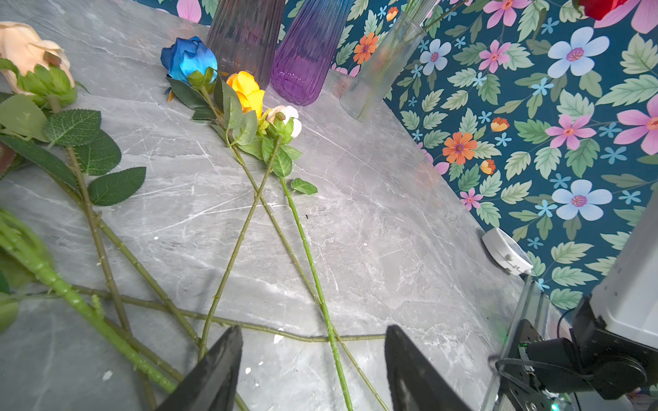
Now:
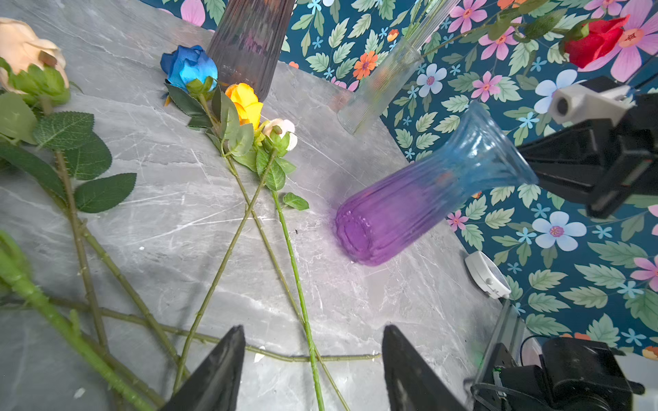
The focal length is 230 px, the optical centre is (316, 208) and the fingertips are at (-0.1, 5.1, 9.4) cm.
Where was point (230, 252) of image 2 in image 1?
[242, 239]
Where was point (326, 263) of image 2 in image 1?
[339, 246]
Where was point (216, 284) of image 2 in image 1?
[230, 269]
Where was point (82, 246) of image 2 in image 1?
[99, 237]
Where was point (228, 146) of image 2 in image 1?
[233, 135]
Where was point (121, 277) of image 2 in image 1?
[138, 266]
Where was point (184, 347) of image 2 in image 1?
[203, 330]
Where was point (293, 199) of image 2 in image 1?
[301, 184]
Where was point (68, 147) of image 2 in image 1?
[79, 143]
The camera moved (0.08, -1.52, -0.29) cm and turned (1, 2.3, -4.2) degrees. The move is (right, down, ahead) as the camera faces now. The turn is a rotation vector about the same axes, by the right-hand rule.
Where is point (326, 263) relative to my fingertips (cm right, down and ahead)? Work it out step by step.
In image 1: (339, 246)
Lens distortion: small, but non-square pixels can throw off triangulation
Depth: about 31.3 cm
Right of the camera: about 1.4 cm
Down from the camera: about 7.1 cm
Offset = (right, down, depth) - fingertips = (1.4, 7.1, 31.3) - (-0.1, 5.1, 9.4) = (1.5, 2.0, 21.9) cm
Would closing now pinch that exact spot? no
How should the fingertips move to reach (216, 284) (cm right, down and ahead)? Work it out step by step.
In image 1: (230, 269)
Lens distortion: small, but non-square pixels can throw off triangulation
Depth: about 20.5 cm
Right of the camera: about -8.9 cm
Down from the camera: about 6.3 cm
Offset = (right, down, depth) - fingertips = (-8.9, 6.3, 20.5) - (-0.1, 5.1, 9.4) = (-8.8, 1.2, 11.1) cm
Would closing now pinch that exact spot? no
